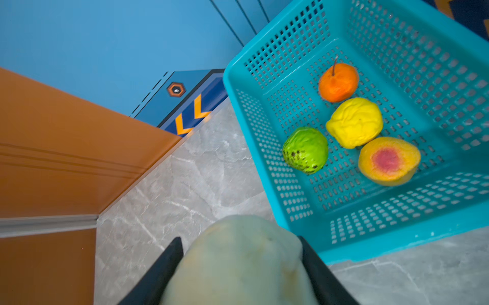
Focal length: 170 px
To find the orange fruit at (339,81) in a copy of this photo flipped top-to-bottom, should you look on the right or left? right
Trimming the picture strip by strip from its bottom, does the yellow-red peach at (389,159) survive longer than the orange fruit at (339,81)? no
